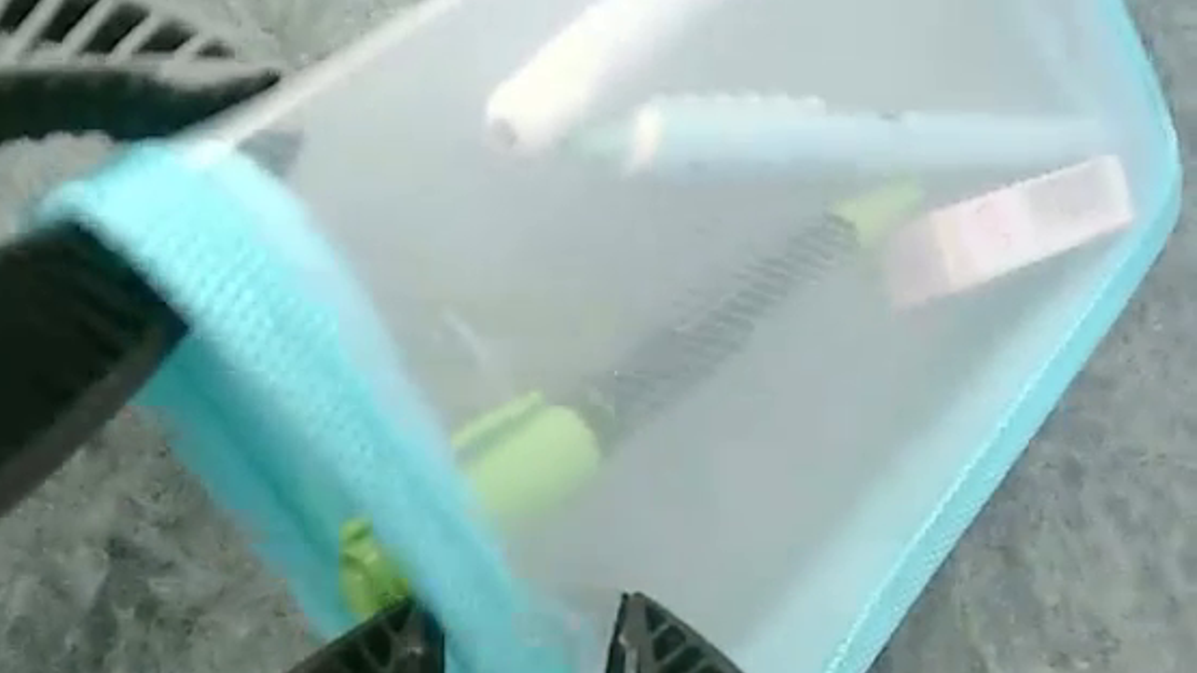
Judging by the image, how wide do you think the pink eraser is?
about 18 mm
What's the length of the vector from the light blue pen at (x=835, y=134) to the pink eraser at (x=1008, y=227)?
about 49 mm
